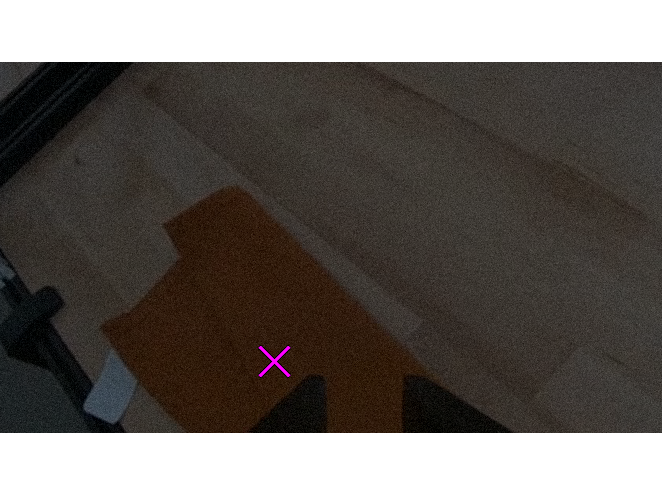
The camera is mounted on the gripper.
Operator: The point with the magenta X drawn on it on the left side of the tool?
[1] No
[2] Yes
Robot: [2] Yes
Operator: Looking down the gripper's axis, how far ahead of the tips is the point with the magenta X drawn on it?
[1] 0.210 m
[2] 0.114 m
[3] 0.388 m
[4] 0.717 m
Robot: [1] 0.210 m
